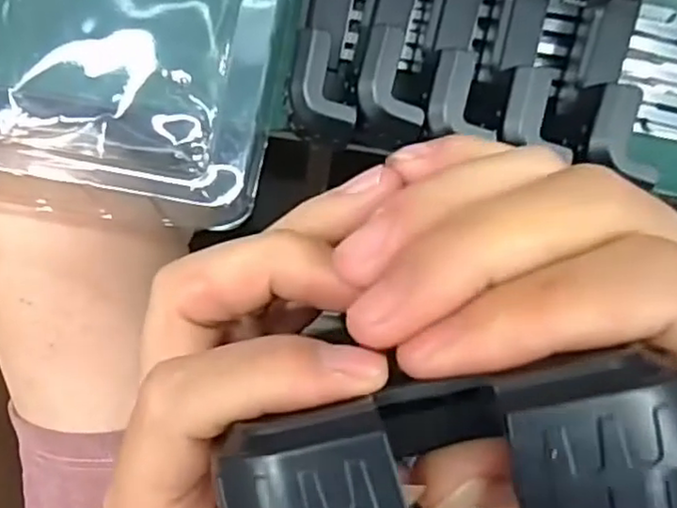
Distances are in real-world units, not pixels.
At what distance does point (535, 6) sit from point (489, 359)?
187mm

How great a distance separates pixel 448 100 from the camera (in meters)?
0.239

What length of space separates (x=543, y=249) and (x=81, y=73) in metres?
0.198

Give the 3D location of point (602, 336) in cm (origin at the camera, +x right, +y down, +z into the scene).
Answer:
(4.3, 1.5, 12.0)

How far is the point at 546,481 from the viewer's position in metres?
0.106

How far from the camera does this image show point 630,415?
0.354 ft

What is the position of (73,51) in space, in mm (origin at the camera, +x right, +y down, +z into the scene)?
(-104, -77, 249)

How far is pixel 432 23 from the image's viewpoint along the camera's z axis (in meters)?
0.259

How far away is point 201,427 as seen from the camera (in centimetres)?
11.9

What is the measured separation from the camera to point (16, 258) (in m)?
0.282

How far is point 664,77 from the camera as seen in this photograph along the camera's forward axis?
28.4 centimetres

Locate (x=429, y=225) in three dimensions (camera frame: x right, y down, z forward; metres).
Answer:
(0.016, -0.004, 0.134)

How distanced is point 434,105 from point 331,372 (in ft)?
0.465

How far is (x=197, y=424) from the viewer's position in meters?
0.119

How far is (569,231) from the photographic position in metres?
0.130
